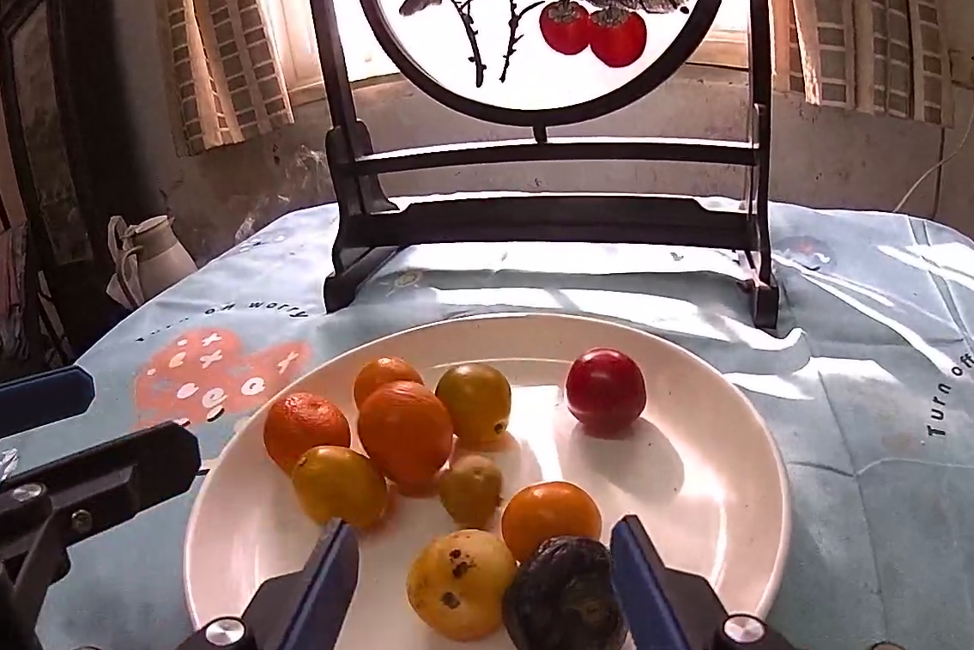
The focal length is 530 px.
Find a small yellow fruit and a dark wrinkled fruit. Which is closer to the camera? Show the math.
Small yellow fruit: pixel (339, 482), depth ≈ 20.9 cm
Dark wrinkled fruit: pixel (563, 618), depth ≈ 14.8 cm
Depths: 14.8 < 20.9
Answer: dark wrinkled fruit
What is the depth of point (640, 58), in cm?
29.8
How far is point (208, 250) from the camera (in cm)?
134.2
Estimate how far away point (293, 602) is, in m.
0.086
